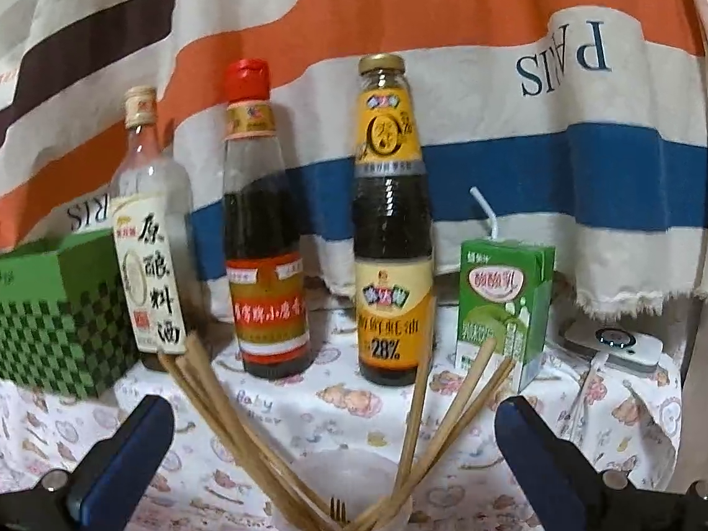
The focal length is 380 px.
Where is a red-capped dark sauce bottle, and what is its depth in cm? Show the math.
Pixel: (264, 262)
Edges: (223, 222), (295, 216)
Size in the image = √((295 − 223)² + (222 − 216)²) = 72 px
Actual size ≈ 5.6 cm
Depth = focal length × actual size ÷ size in the image = 380 × 5.6 ÷ 72 = 29.6 cm
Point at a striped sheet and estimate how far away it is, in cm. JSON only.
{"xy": [546, 12], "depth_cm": 17.9}
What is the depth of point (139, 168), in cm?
27.3
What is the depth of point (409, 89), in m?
0.254
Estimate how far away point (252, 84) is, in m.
0.254
